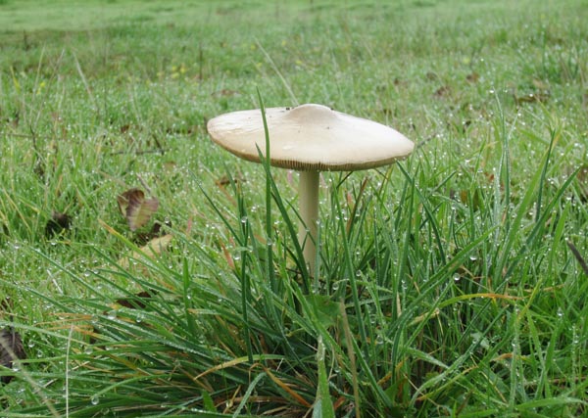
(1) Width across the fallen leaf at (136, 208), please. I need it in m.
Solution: roughly 0.027 m
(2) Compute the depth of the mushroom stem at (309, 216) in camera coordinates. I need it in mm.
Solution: roughly 515 mm
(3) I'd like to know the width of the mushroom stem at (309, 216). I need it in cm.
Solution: roughly 1.0 cm
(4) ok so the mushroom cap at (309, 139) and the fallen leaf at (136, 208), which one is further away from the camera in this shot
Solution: the fallen leaf
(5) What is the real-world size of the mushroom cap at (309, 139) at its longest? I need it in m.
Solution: roughly 0.104 m
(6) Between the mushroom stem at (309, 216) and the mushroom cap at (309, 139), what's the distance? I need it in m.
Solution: roughly 0.062 m
